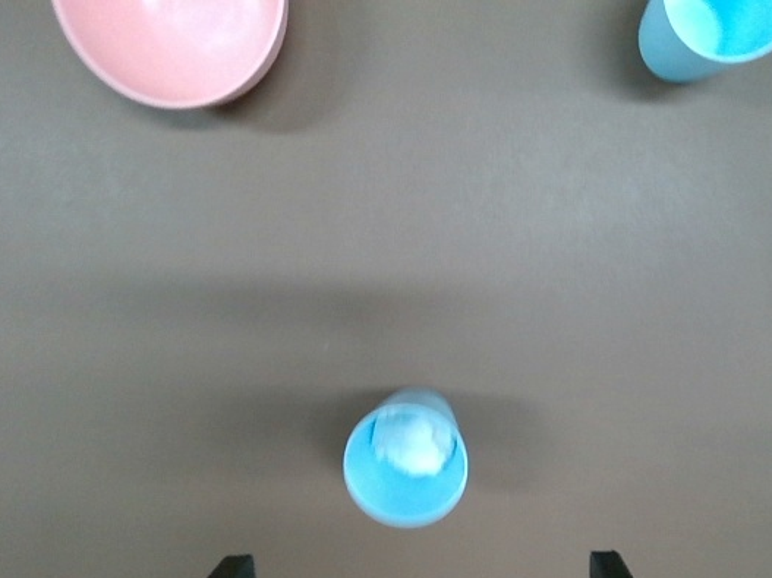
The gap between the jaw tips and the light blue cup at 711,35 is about 15 inches.
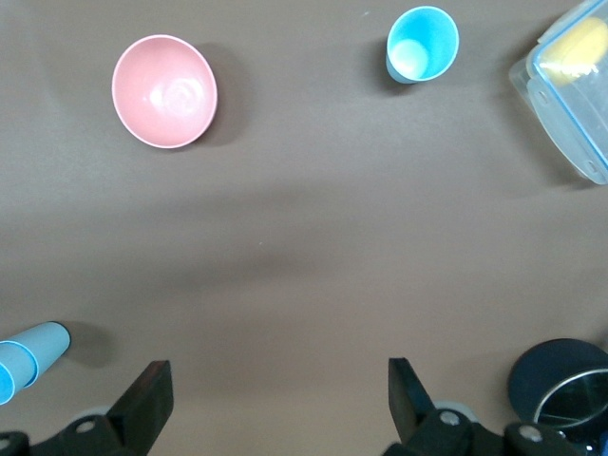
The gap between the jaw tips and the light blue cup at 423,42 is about 18 inches.
